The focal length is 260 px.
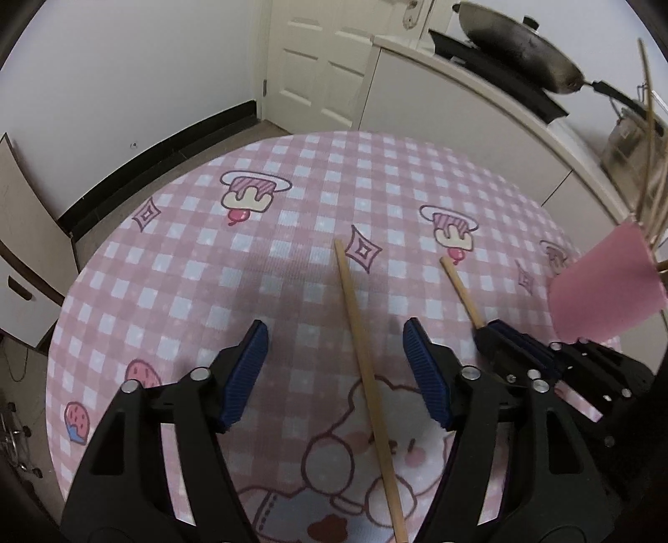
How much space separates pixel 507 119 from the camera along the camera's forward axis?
0.937 feet

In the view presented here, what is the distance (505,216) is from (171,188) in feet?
0.956

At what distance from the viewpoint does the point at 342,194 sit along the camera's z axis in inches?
7.17

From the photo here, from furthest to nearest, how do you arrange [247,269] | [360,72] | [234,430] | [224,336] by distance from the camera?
[360,72] → [247,269] → [224,336] → [234,430]

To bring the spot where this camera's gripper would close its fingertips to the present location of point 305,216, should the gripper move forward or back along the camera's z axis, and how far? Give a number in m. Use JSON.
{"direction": "forward", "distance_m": 0.035}

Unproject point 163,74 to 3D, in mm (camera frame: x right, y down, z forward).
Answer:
(-820, -864, 779)

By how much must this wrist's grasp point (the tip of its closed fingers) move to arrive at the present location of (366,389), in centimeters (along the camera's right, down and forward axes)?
(1.5, 3.0, -1.5)

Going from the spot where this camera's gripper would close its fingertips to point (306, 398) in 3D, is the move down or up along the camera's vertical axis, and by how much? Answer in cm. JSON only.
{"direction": "down", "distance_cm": 3.2}

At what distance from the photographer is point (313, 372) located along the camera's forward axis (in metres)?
0.117

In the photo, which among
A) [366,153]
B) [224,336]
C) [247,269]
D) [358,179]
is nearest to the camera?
[224,336]

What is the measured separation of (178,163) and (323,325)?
4.627 ft

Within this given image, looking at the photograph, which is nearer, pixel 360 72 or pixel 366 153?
pixel 366 153

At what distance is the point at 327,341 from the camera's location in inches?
4.98

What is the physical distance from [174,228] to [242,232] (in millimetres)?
49

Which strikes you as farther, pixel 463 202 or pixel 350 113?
pixel 350 113

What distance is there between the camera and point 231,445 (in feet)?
0.294

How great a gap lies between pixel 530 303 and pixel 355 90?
1076 millimetres

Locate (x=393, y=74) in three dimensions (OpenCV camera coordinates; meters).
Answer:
(0.099, -0.318, 0.361)

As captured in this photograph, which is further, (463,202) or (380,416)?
(463,202)

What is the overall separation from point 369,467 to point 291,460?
0.038m

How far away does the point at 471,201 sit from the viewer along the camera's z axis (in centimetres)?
20.7

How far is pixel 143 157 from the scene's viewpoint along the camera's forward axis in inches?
39.47

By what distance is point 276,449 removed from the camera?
9.3 cm

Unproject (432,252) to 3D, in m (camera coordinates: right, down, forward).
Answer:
(0.065, -0.004, 0.168)

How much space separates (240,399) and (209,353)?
46mm

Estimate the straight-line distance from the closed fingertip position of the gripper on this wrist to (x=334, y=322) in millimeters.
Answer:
2

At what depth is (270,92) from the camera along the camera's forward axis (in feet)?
4.055
